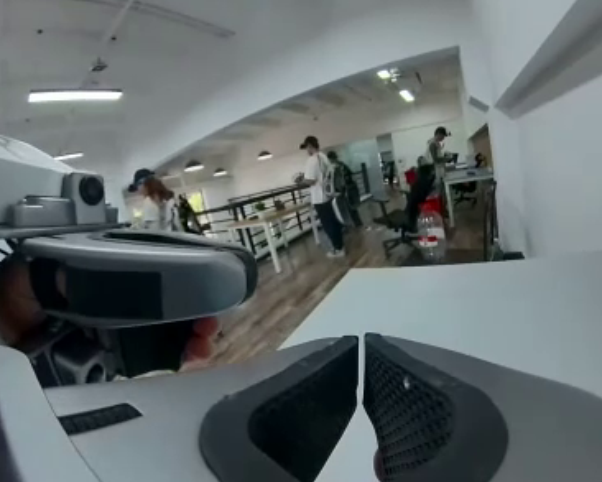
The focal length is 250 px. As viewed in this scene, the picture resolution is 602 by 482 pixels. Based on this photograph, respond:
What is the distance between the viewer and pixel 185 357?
0.147m

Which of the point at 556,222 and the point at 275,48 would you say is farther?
the point at 275,48

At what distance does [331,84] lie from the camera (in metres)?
2.221

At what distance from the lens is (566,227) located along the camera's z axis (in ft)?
2.527

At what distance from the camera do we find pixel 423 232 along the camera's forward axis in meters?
1.933

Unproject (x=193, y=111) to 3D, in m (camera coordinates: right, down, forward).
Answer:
(-1.620, -1.811, 3.262)

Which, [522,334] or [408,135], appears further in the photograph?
[408,135]

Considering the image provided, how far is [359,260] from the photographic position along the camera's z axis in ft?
9.195

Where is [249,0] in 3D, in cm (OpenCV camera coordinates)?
(-70.9, -256.6, 202.9)

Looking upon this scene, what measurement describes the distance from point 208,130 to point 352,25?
7.502 feet

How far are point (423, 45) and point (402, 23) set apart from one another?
0.998 feet

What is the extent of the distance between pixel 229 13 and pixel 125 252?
3.417m

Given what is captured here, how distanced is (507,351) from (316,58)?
9.038ft

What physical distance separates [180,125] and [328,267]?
9.985 ft

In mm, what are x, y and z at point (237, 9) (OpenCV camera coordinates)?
(-853, -2550, 2136)

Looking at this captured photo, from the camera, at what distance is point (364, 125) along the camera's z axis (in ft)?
14.751

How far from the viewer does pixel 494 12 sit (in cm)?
74.1

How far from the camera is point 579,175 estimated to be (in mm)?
581

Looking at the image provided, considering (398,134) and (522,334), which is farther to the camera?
(398,134)

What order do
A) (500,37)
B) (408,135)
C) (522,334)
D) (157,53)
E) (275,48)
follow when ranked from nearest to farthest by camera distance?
(522,334) < (500,37) < (275,48) < (157,53) < (408,135)

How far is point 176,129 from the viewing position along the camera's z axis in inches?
139.40

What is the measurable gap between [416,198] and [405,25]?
65.97 inches

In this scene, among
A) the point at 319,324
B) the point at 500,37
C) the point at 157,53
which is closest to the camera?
the point at 319,324
